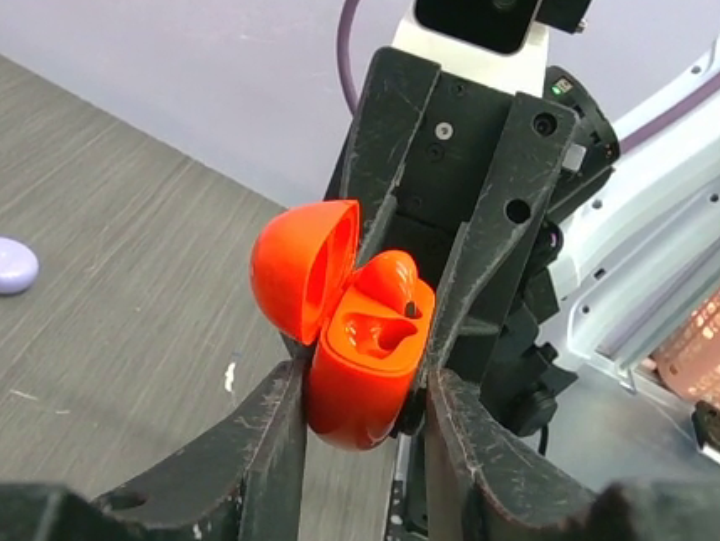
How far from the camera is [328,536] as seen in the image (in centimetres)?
44.9

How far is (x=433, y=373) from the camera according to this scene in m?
0.135

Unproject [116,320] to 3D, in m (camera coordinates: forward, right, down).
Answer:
(0.509, -0.188, 0.039)

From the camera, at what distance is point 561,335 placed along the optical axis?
462 millimetres

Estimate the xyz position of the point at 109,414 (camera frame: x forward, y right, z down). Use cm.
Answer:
(44.2, -16.9, 9.7)

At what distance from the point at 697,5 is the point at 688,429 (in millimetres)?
496

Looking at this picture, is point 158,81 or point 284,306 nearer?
point 284,306

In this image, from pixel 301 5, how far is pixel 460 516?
68.0cm

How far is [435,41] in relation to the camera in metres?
0.231

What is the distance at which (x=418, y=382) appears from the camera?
136 millimetres

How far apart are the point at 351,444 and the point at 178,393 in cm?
37.9

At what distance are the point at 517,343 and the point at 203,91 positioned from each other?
20.20 inches

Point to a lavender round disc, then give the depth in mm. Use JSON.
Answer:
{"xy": [2, 266], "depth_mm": 471}

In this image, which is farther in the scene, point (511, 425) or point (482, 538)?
point (511, 425)

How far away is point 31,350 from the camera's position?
0.451 metres

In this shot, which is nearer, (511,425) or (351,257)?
(351,257)

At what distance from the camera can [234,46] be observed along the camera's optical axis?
0.711 metres

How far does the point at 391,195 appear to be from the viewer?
200 millimetres
